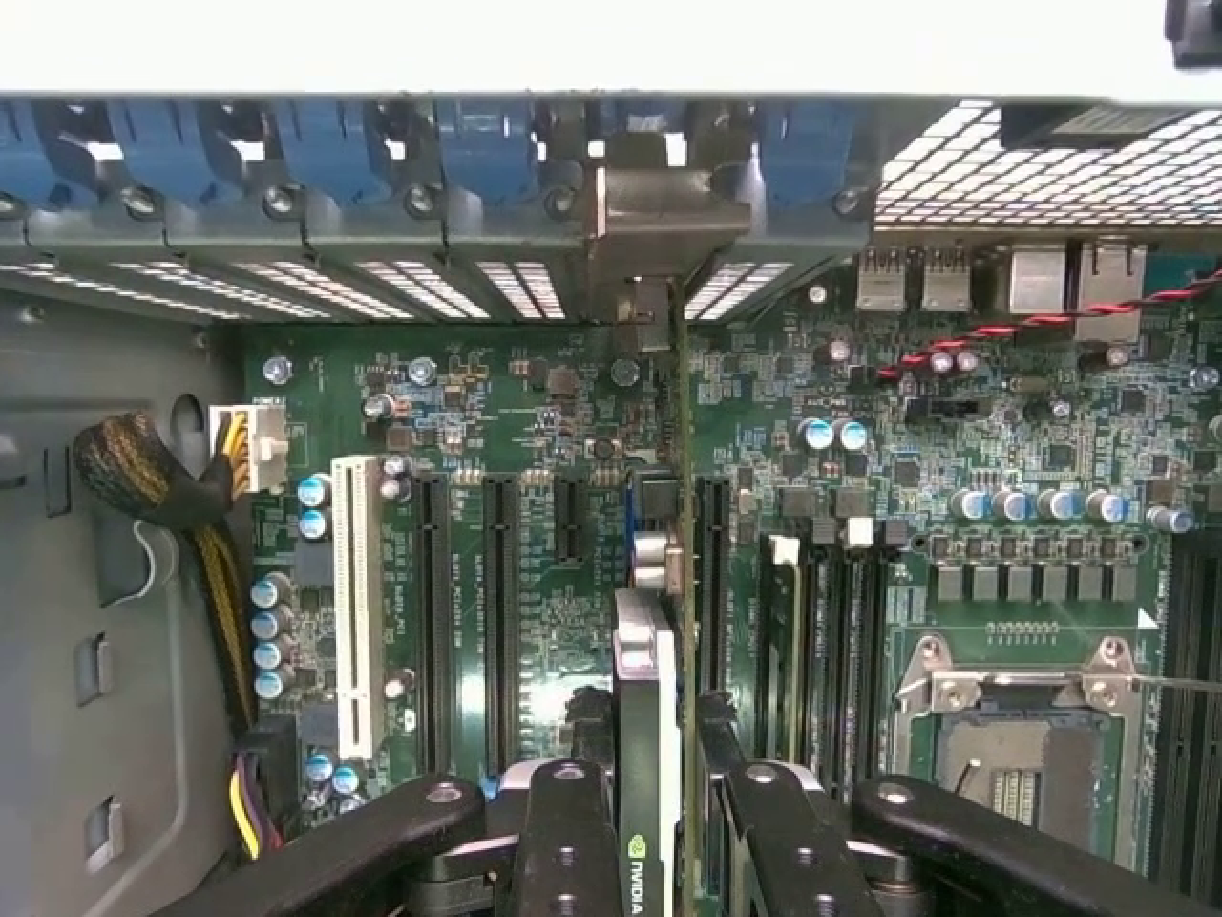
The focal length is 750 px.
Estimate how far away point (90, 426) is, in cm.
15.6
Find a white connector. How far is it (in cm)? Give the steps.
Position in the image: (264, 419)
Edges: (247, 406), (250, 492)
Span in the image = √((250 - 247)² + (492 - 406)²) = 86 px
Physical span ≈ 2.3 cm
Depth = focal length · physical span / span in the image = 750 · 2.3 / 86 = 20.1 cm
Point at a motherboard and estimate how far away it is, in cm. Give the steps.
Position in the image: (940, 511)
Edges: (255, 528), (1170, 581)
Span in the image = √((1170 - 255)² + (581 - 528)²) = 917 px
Physical span ≈ 27.4 cm
Depth = focal length · physical span / span in the image = 750 · 27.4 / 917 = 22.4 cm
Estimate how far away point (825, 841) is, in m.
0.093
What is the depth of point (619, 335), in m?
0.215
